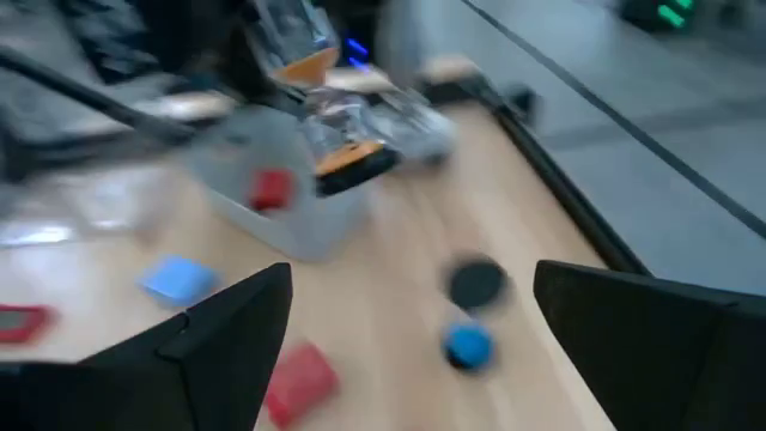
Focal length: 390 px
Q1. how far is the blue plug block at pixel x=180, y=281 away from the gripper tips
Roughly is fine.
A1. approx 36 cm

